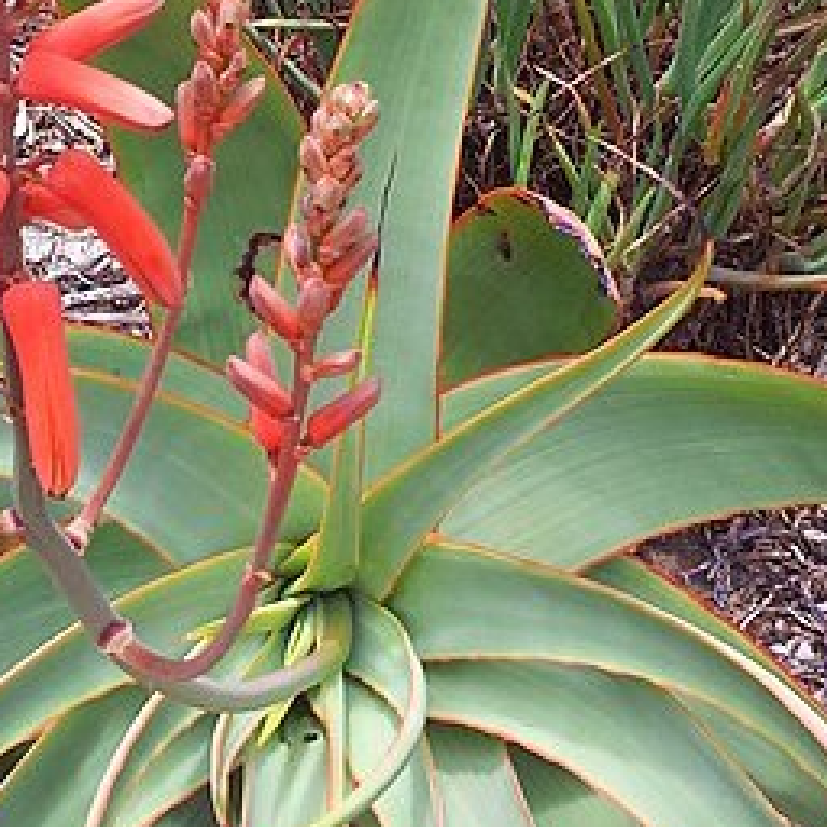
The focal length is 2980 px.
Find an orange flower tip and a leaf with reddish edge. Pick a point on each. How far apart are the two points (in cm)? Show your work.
Orange flower tip: pixel (43, 382), depth ≈ 51.4 cm
Leaf with reddish edge: pixel (521, 285), depth ≈ 78.7 cm
Gap across the image ≈ 11.1 cm
Depth gap = 78.7 - 51.4 = 27.3 cm
Straight-line distance = √(gap across the image² + depth gap²) = √(11.1² + 27.3²) = 29.5 cm
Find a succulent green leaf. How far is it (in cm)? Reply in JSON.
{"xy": [159, 156], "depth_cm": 76.6}
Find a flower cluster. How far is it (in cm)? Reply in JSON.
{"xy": [318, 285], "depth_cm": 50.6}
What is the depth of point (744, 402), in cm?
70.2
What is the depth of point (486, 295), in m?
0.794
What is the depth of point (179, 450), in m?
0.717
